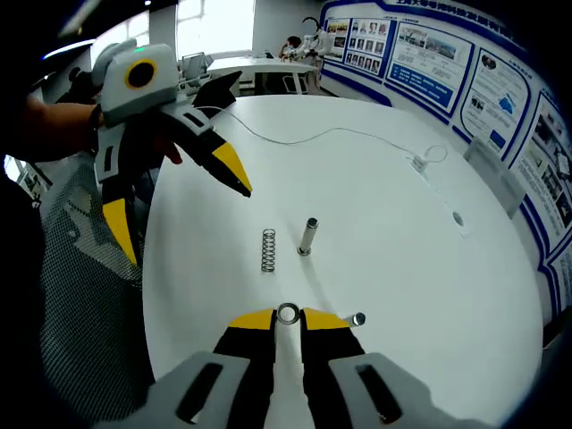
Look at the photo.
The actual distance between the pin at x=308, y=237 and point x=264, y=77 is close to 293 cm.
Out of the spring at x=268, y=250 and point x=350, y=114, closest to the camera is the spring at x=268, y=250.
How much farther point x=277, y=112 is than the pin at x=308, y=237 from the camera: 30 cm.
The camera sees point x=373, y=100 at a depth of 230 cm.
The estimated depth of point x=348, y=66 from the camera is 245 cm.
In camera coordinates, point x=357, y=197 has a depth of 30 cm.
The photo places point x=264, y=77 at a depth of 217 cm.
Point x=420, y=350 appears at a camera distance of 15 cm.
